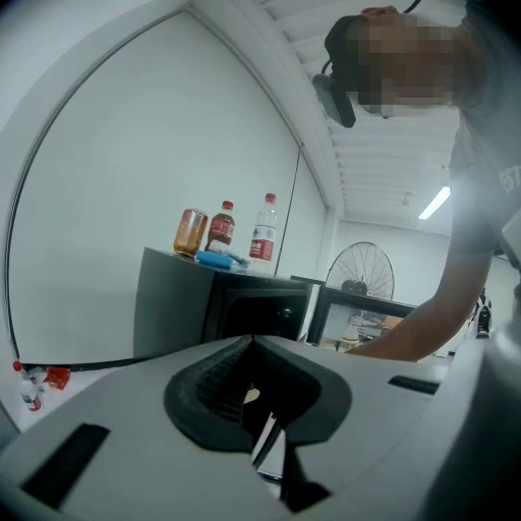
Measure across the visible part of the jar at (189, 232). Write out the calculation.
True span ≈ 6.2 cm
Endpoints: (178, 229), (203, 236)
Span in pixels = √((203 - 178)² + (236 - 229)²) = 26 px
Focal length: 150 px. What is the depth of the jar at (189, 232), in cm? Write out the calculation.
Depth = focal length × true span / span in pixels = 150 × 6.2 / 26 = 35.8 cm
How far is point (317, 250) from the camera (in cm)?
284.5
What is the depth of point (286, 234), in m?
1.625
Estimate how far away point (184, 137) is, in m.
0.613
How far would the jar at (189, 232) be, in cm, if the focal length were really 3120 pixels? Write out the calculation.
Depth = focal length × true span / span in pixels = 3120 × 6.2 / 26 = 744.0 cm
